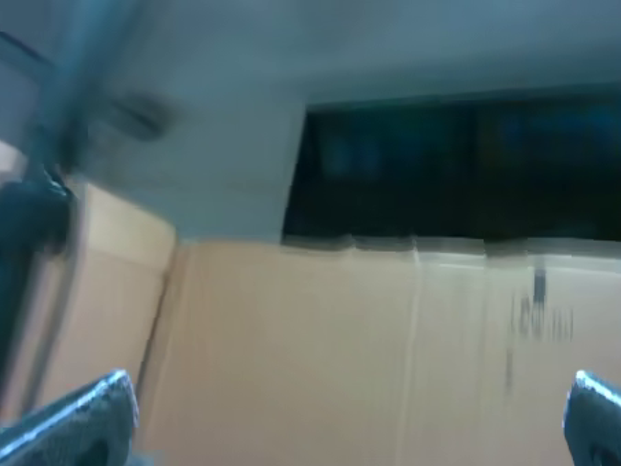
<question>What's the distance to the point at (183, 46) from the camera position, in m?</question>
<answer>3.4 metres</answer>
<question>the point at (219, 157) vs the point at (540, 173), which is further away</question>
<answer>The point at (219, 157)</answer>
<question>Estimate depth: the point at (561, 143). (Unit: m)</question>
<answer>2.5 metres</answer>
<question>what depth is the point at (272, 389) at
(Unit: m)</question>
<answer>1.0 metres</answer>
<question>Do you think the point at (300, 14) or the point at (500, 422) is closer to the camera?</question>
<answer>The point at (500, 422)</answer>
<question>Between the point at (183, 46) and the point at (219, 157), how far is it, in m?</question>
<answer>0.9 metres</answer>
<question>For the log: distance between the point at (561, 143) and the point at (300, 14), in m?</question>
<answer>1.8 metres</answer>
